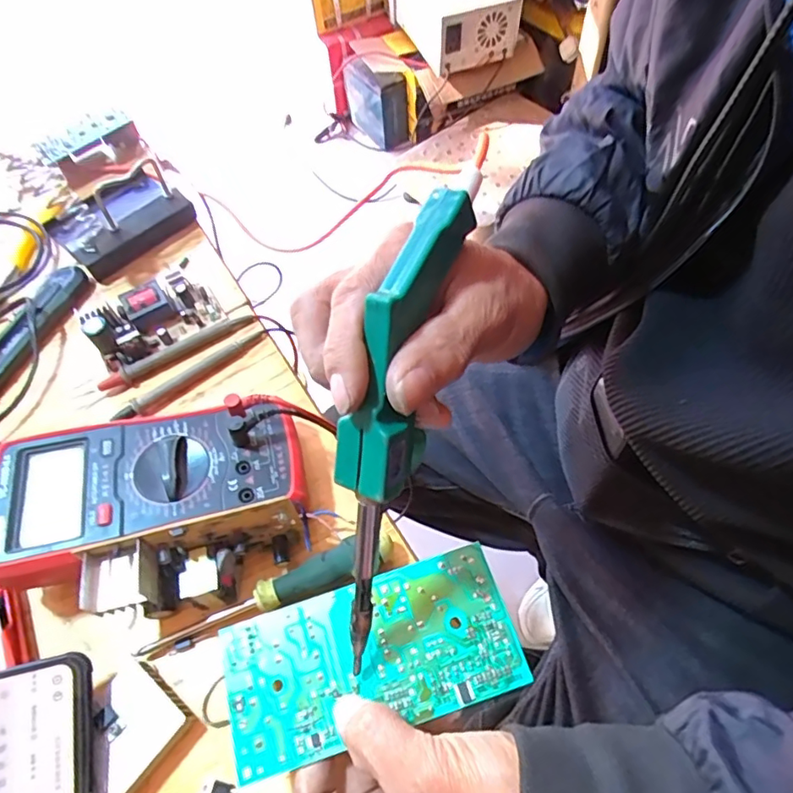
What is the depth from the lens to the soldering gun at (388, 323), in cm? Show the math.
Edge pixels: (480, 136), (358, 673)
True size across the line of sight ≈ 23.4 cm
Size in pixels = sqrt((480 - 358)^2 + (673 - 136)^2) = 551 px
Focal length ≈ 540 px
Depth = focal length * true size / size in pixels = 540 * 23.4 / 551 = 22.9 cm
